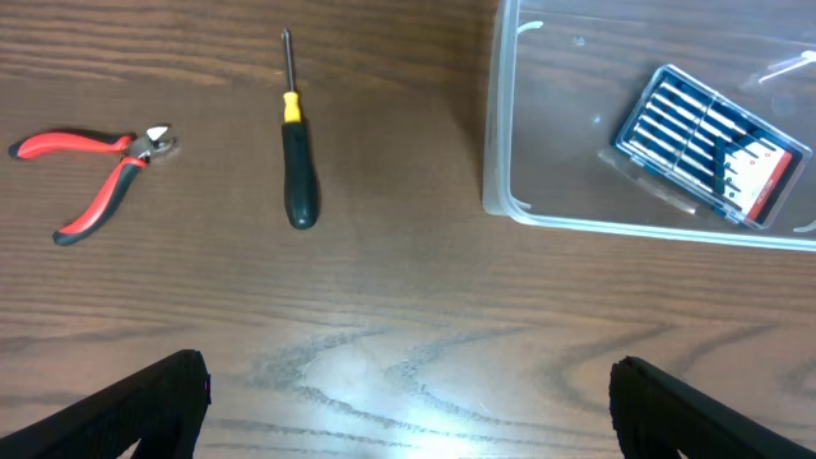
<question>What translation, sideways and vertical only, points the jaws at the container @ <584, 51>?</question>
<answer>13.7 cm to the right and 5.6 cm up</answer>
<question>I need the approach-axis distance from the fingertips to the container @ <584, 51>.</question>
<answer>~28.2 cm</answer>
